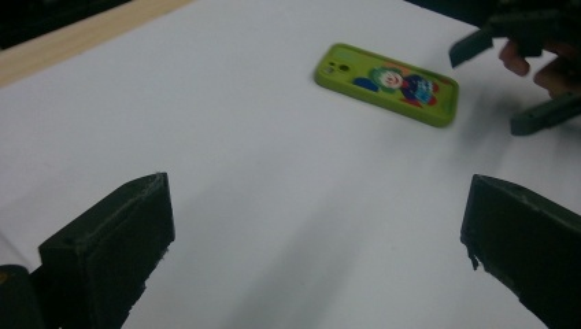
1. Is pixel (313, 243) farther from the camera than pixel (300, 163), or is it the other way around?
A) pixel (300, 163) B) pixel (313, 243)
A
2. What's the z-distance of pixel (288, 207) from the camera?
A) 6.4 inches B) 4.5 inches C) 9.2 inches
C
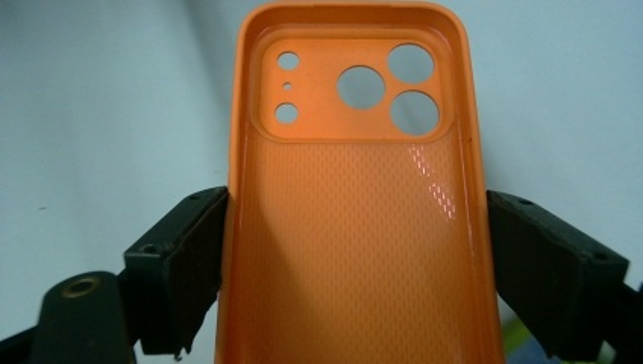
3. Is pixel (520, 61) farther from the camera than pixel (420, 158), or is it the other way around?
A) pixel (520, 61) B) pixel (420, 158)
A
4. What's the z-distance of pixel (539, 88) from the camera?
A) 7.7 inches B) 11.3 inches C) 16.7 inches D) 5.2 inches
A
